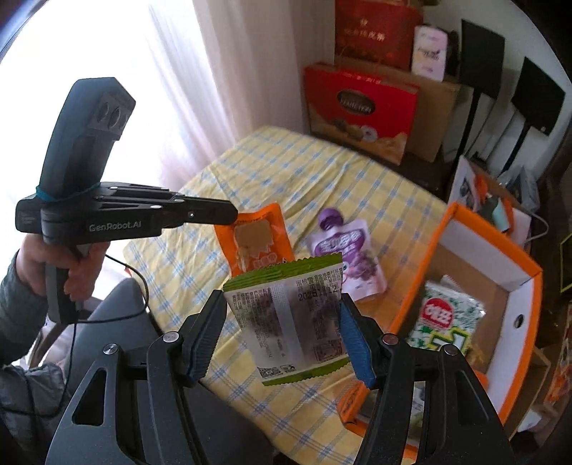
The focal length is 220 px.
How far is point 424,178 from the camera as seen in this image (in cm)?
52.4

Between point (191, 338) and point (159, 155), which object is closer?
point (191, 338)

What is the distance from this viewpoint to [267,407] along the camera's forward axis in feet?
0.601

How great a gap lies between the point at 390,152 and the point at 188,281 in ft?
1.981

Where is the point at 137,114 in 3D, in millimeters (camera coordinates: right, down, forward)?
(-301, -254, 331)

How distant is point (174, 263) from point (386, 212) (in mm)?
330

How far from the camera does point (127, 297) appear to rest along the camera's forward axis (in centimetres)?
28.5

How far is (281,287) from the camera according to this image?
106mm

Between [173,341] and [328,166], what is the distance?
32.8 cm

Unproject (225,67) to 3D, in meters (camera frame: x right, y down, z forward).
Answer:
(-0.116, -0.346, 0.339)

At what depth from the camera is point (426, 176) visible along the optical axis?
52.3 cm

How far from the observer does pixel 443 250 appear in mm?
215

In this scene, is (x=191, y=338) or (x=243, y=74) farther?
(x=243, y=74)

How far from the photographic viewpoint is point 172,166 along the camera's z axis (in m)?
0.471

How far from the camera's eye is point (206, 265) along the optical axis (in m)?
0.303

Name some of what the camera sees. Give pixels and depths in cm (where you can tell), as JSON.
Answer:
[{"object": "green-edged packet", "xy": [290, 318], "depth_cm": 11.0}, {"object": "orange box", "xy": [419, 282], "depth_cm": 15.7}, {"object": "purple pouch", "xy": [347, 250]}, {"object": "orange packet", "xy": [256, 241]}]

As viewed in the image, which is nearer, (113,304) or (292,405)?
(292,405)

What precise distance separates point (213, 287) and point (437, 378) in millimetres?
274
